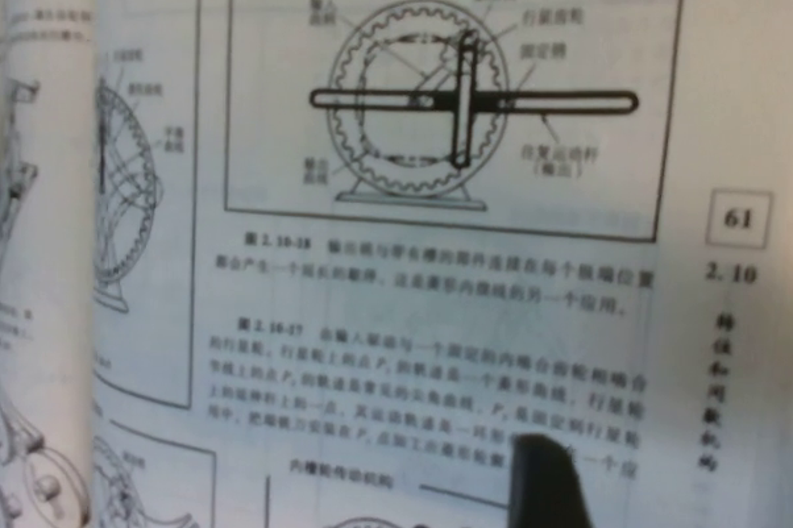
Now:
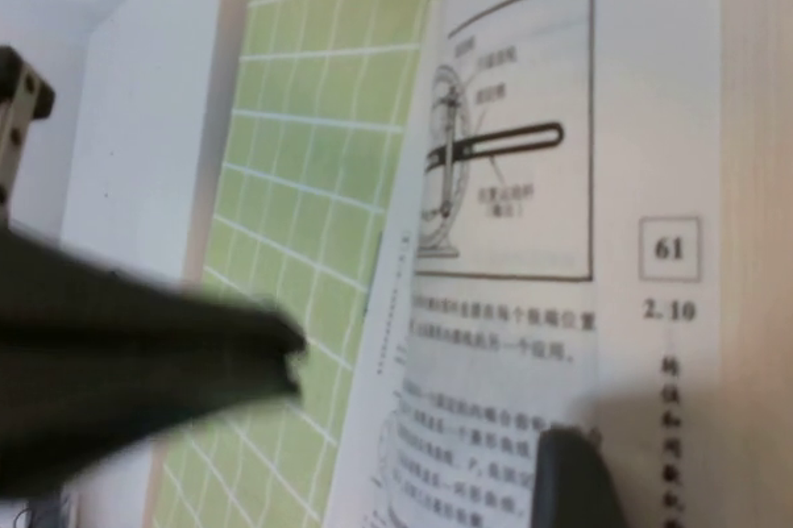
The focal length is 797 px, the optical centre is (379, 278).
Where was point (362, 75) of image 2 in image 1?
out of view
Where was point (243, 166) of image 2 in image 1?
out of view
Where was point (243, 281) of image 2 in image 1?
out of view
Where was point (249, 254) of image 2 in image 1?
out of view
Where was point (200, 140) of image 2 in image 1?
out of view
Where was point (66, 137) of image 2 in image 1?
out of view
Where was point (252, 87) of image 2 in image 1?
out of view
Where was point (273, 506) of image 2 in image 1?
out of view
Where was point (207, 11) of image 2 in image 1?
out of view
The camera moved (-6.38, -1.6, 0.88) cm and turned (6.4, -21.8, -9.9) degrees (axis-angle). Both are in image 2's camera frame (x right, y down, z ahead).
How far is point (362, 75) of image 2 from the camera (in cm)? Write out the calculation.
Same point in image 1: out of view, so can't triangulate
Depth by eye ≈ 39.7 cm
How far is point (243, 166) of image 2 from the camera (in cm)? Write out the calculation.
Same point in image 1: out of view, so can't triangulate
Depth by eye ≈ 53.9 cm
